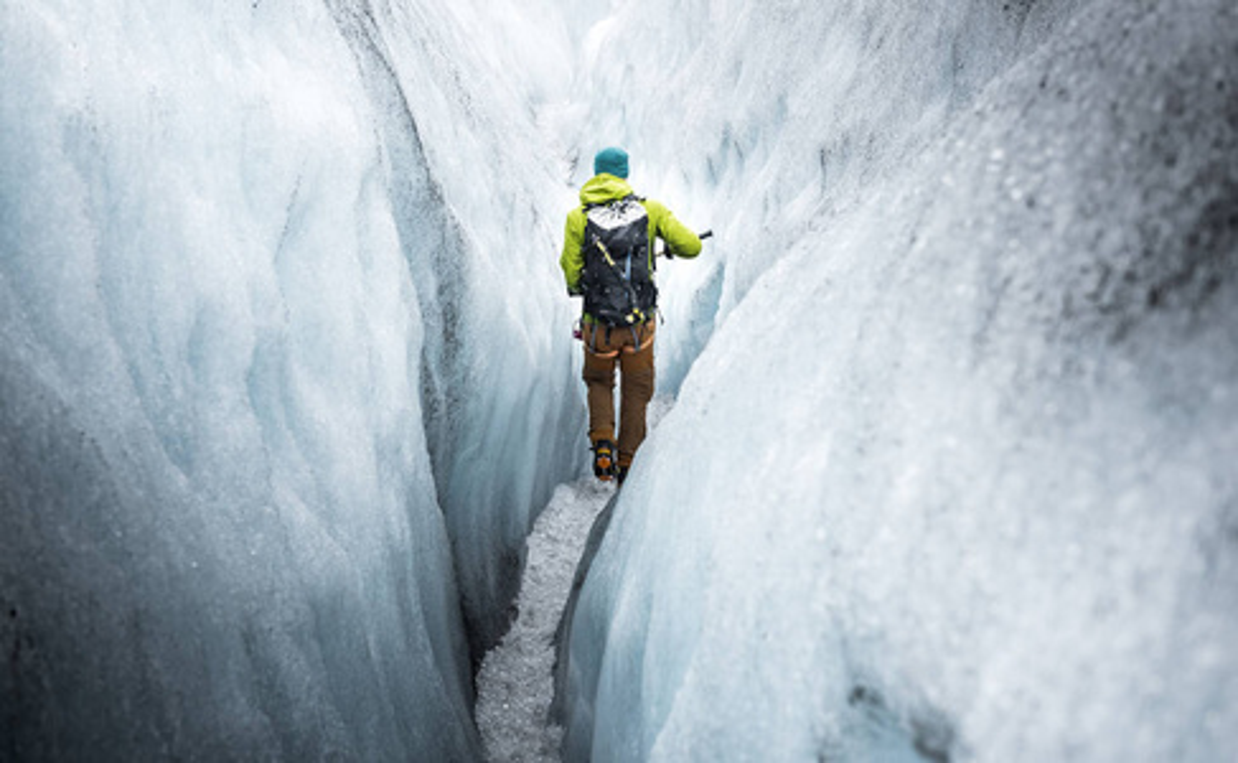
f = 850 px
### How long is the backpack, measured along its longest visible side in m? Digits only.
0.64

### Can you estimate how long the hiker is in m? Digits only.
1.75

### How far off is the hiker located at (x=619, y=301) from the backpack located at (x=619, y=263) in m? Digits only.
0.20

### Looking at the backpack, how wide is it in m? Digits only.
0.33

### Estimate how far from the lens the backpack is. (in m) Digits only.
4.45

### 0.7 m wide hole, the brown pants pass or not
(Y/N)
Y

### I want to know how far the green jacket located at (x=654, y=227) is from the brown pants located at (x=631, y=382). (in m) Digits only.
0.88

